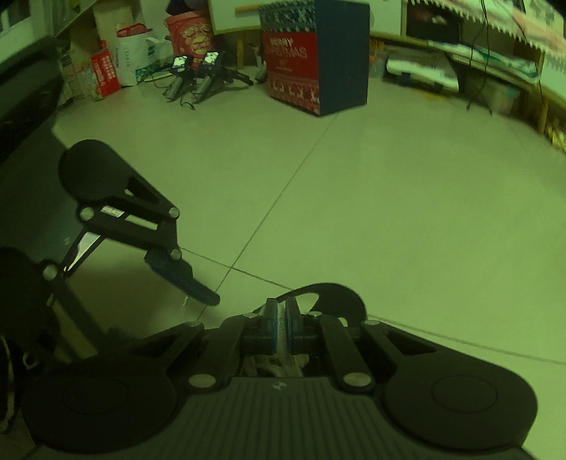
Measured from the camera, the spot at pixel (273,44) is fifty-three centimetres away.
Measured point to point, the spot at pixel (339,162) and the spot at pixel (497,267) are thirty-two centimetres apart.
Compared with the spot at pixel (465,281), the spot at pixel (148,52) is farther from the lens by eighty-five centimetres.
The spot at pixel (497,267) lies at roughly twenty-eight centimetres from the camera.
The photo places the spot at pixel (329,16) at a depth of forty-one centimetres.
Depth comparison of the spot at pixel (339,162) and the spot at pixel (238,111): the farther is the spot at pixel (238,111).
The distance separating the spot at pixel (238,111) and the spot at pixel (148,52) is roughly one hundred thirteen centimetres.
